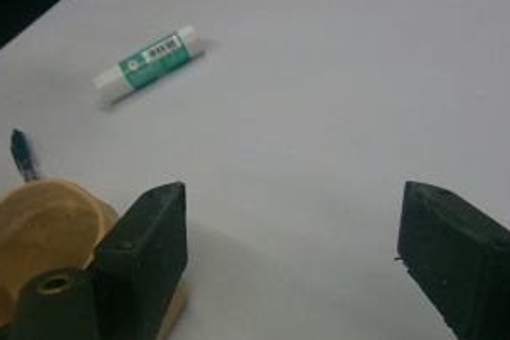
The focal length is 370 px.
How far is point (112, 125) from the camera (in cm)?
30.8
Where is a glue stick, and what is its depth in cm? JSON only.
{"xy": [170, 53], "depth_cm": 31.1}
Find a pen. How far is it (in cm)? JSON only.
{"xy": [21, 147], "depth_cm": 31.6}
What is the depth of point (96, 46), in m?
0.40
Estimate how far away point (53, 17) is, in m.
0.48
